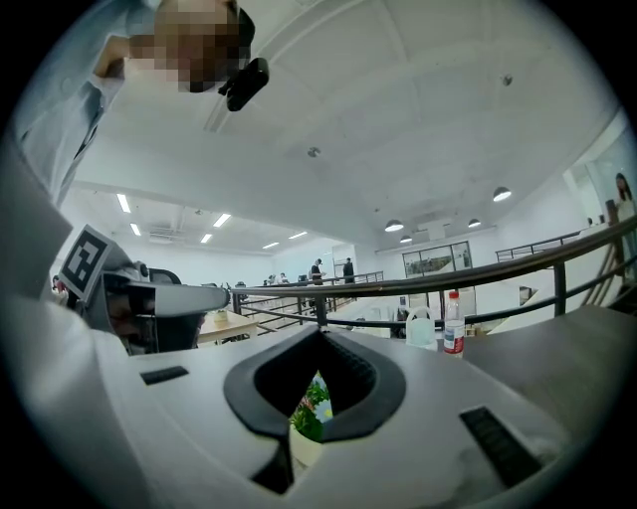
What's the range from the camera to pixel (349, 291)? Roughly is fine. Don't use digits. Three feet
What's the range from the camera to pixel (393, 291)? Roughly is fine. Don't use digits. Two feet
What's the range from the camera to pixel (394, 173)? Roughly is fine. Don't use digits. Eleven feet
